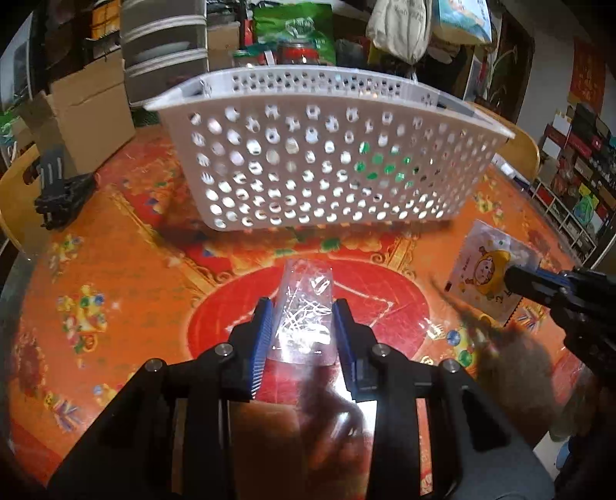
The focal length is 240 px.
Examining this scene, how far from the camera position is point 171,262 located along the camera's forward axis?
0.599 feet

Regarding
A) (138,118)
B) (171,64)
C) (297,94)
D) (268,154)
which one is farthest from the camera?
(138,118)

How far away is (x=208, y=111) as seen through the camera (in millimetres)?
111

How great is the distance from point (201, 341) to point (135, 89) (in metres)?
0.62

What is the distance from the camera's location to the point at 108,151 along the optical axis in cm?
32.7

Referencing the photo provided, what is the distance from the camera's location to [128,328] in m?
0.14

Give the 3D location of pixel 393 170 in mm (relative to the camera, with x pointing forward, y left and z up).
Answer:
(156, -66, 53)

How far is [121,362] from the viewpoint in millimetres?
117

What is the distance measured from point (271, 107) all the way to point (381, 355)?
12.9 cm

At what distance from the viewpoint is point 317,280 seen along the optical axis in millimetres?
140

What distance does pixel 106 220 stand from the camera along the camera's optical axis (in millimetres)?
216

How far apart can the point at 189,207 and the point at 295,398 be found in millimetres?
208

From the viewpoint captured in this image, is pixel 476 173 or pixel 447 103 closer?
pixel 476 173

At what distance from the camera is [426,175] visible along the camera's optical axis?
163mm

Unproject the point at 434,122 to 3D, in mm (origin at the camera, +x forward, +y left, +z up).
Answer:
(125, -88, 81)

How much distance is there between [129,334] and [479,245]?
0.27 m

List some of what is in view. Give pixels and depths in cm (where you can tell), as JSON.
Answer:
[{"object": "basket", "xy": [327, 165], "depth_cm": 15.2}, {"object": "clear packet", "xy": [303, 312]}]

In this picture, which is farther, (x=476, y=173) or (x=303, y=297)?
(x=476, y=173)
